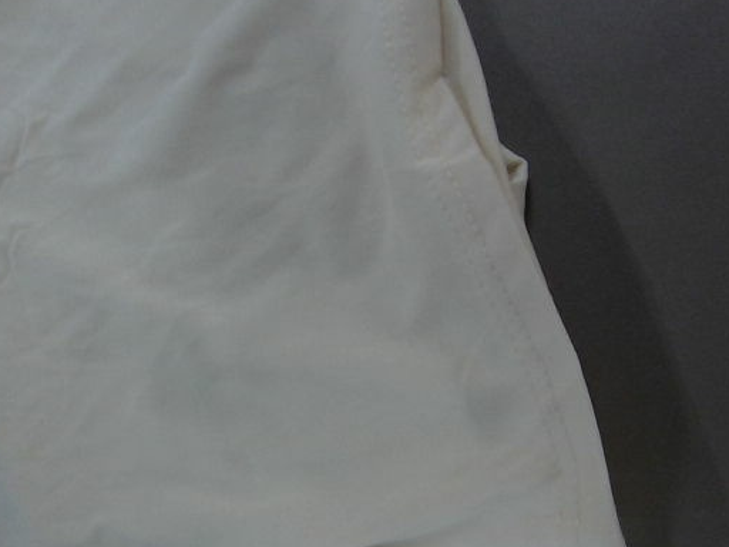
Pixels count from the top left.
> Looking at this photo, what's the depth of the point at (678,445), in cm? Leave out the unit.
19.8
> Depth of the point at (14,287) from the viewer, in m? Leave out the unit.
0.280
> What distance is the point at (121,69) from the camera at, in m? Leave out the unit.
0.259
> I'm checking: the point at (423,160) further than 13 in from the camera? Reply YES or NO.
NO
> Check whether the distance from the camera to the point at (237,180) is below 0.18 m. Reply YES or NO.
NO
